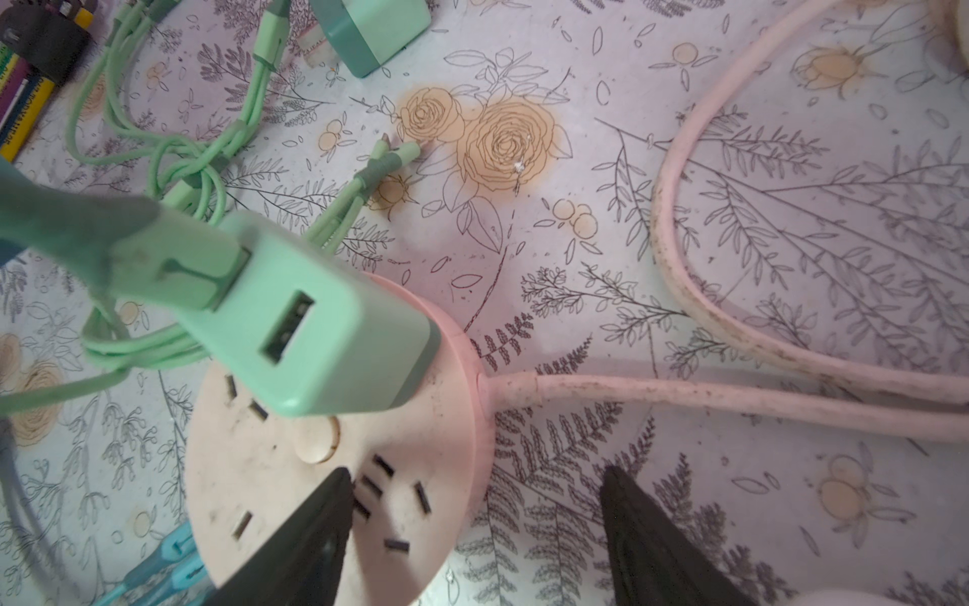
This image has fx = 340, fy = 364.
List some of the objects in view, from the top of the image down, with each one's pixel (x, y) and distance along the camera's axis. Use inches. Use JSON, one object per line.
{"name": "mint green plastic block", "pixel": [358, 347], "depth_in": 2.8}
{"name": "pink round power strip", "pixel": [420, 468], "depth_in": 3.6}
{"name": "blue cable", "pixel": [178, 549], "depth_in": 5.2}

